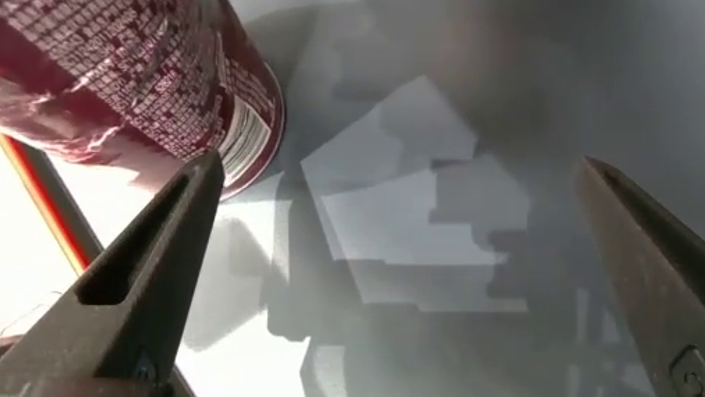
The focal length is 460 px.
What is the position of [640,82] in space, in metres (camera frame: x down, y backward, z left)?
(-0.049, -0.186, -0.122)

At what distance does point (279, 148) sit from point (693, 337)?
0.15 metres

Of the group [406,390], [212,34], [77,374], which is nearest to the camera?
[77,374]

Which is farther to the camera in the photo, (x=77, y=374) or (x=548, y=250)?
(x=548, y=250)

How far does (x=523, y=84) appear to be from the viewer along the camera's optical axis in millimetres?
189

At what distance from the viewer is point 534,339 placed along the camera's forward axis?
6.68 inches

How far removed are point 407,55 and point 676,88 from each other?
4.50 inches

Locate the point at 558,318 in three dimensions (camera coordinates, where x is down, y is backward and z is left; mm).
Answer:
(45, -171, -78)

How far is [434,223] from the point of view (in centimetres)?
18.0

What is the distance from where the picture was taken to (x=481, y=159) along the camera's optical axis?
184 millimetres

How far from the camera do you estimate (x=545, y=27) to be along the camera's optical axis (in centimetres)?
19.3

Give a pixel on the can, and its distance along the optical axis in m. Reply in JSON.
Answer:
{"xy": [106, 45], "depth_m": 0.083}

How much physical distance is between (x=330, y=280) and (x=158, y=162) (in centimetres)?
8.0

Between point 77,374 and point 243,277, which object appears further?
point 243,277

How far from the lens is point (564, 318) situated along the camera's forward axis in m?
0.17

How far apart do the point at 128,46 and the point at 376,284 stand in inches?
4.76

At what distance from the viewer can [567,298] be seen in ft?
0.56

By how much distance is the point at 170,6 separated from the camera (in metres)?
0.09
